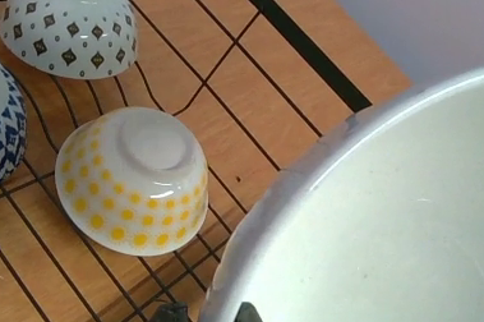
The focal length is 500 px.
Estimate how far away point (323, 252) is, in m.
0.121
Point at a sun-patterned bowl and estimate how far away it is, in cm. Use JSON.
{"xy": [130, 170], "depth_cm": 32.8}
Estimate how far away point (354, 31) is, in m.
0.774
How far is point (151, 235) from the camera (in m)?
0.333
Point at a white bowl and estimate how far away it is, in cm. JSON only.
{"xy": [425, 267], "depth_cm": 13.6}
